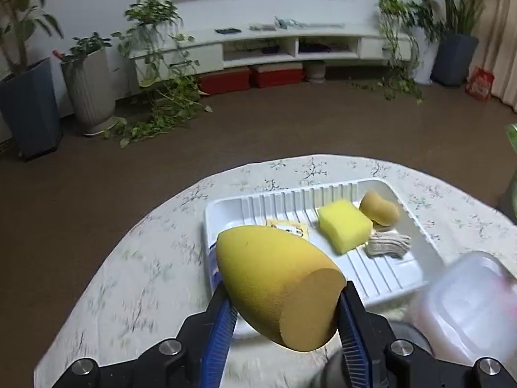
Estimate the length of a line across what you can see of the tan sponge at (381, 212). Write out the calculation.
True size ≈ 6.0 cm
Opposite edges: (360, 201), (398, 221)
Size in pixels = sqrt((398 - 360)^2 + (221 - 201)^2) = 43 px
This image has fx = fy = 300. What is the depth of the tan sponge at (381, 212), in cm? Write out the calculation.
Depth = focal length * true size / size in pixels = 300 * 6.0 / 43 = 41.9 cm
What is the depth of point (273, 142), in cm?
142.8
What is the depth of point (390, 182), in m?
0.48
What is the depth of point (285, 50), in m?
1.82
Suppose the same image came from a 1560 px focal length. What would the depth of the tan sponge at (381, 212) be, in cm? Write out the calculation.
Depth = focal length * true size / size in pixels = 1560 * 6.0 / 43 = 217.7 cm
